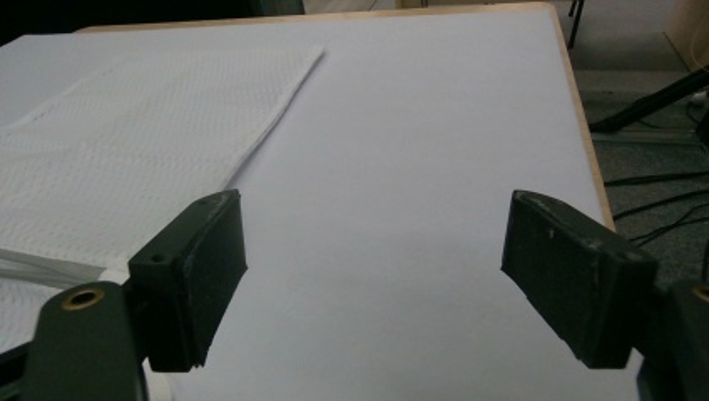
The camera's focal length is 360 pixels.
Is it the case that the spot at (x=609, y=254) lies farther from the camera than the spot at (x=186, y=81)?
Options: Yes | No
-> No
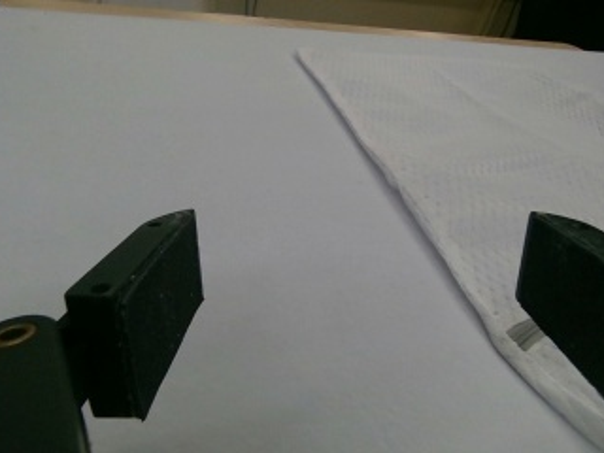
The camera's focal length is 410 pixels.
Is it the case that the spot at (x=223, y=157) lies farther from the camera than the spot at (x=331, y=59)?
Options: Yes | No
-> No
